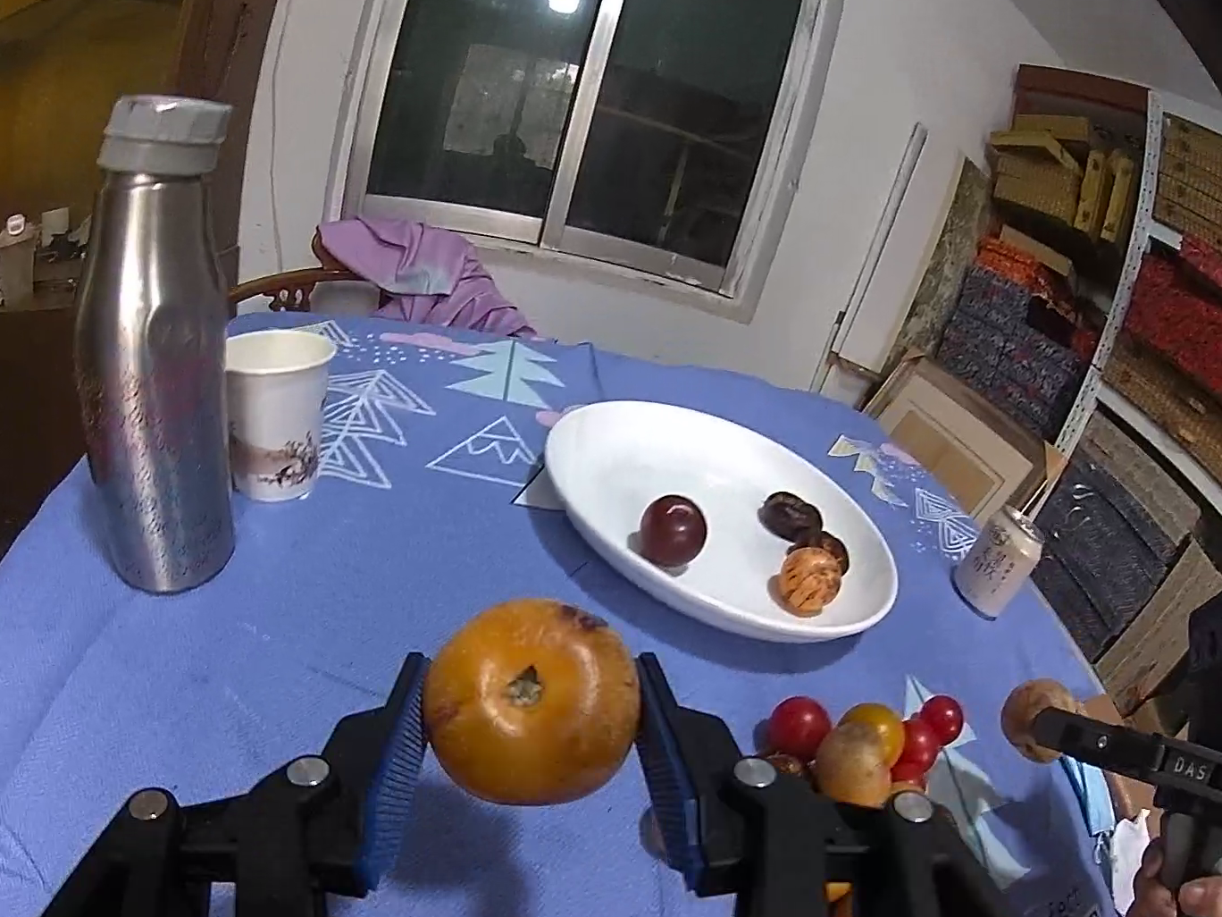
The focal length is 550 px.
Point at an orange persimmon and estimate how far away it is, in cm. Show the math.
Location: (530, 695)
Edges: (422, 702), (639, 702)
Apparent size = 639 − 422 = 217 px
Actual size ≈ 4.2 cm
Distance from the camera = focal length × actual size ÷ apparent size = 550 × 4.2 ÷ 217 = 10.6 cm
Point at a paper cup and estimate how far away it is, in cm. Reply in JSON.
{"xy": [277, 373], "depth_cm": 24.5}
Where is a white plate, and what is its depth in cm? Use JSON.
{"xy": [615, 458], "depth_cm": 39.8}
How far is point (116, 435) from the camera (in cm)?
17.2
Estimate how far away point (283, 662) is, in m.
0.215
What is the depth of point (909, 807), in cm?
6.2
